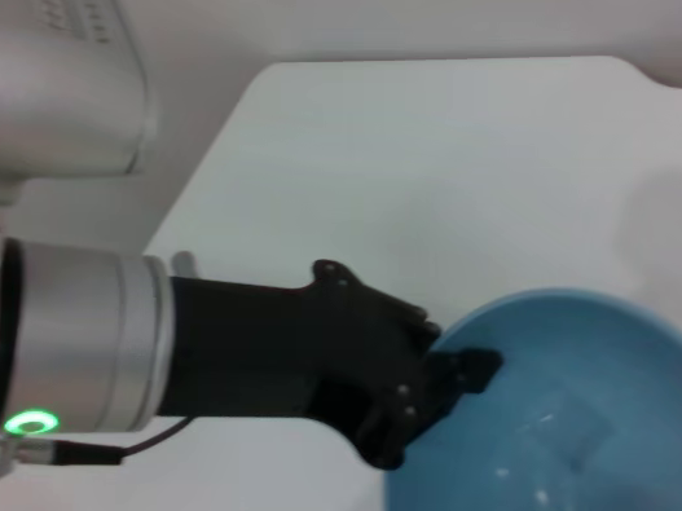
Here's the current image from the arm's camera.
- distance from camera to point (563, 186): 459 millimetres
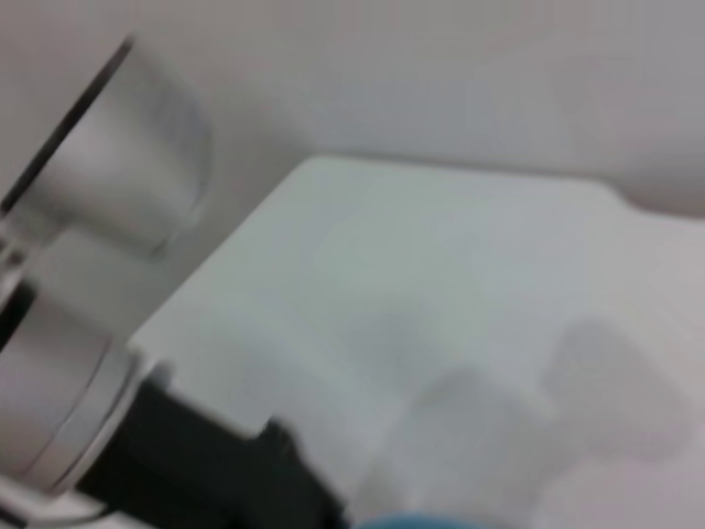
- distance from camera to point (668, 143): 426 millimetres
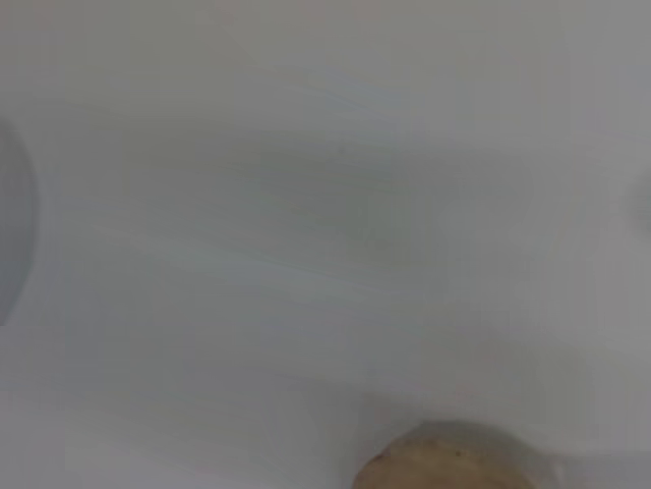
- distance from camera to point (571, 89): 250 millimetres
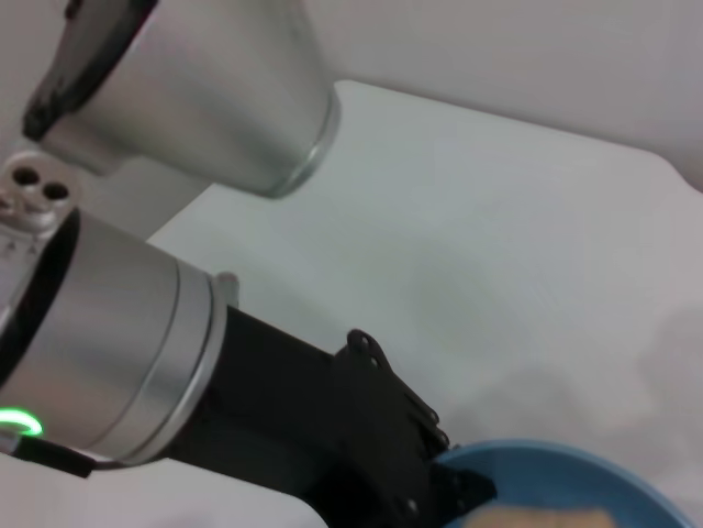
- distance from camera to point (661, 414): 336 millimetres
